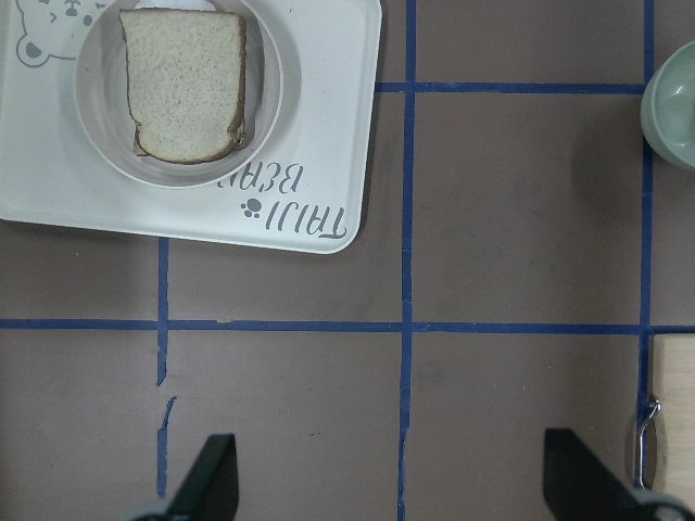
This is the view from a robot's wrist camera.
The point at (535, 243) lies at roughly 19.7 in from the camera.
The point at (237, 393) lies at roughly 19.9 in from the camera.
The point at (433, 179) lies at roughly 19.7 in from the camera.
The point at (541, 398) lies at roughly 19.9 in from the camera.
